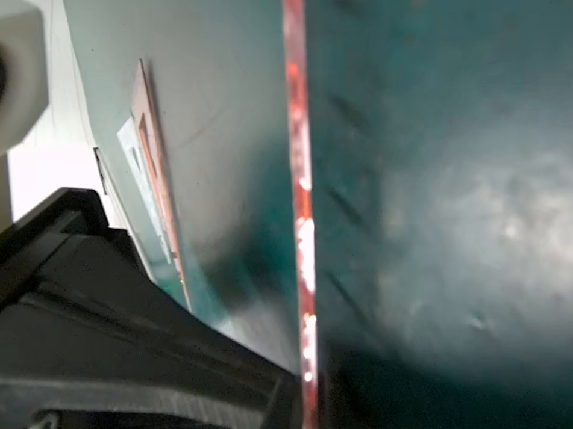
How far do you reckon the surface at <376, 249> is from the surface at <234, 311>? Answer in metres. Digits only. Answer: 0.099
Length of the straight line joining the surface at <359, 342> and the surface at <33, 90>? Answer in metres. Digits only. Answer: 0.086
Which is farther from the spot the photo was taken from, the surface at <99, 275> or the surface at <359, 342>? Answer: surface at <99, 275>
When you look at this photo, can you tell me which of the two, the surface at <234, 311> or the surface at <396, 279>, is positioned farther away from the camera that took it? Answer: surface at <234, 311>
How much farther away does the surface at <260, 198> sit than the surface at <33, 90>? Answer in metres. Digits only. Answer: 0.027
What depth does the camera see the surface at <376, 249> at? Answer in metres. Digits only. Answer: 0.075
